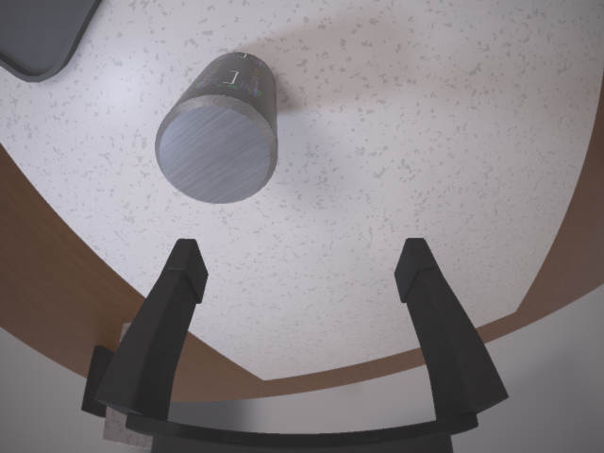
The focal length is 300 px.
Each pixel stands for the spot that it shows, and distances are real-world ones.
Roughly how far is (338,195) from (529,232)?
0.371 m

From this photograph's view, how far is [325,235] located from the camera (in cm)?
36.6

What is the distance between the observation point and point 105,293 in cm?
181.2

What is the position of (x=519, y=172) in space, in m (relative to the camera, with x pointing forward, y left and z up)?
(0.315, -0.291, 0.072)

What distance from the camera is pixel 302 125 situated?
0.856 ft

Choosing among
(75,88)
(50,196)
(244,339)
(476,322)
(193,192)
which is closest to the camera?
(193,192)

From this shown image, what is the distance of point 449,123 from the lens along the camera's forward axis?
0.872 feet

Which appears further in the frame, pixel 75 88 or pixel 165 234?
pixel 165 234

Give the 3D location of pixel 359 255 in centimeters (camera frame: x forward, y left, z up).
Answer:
(39.9, -7.8, -4.0)

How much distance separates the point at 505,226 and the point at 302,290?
34.0 centimetres

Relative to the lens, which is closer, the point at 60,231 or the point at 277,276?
the point at 277,276

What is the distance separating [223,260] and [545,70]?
18.39 inches

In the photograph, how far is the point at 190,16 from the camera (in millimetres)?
180

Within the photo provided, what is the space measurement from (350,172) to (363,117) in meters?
0.063

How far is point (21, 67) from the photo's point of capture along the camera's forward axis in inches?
6.42

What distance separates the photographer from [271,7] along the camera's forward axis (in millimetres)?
184

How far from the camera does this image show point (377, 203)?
0.336 m
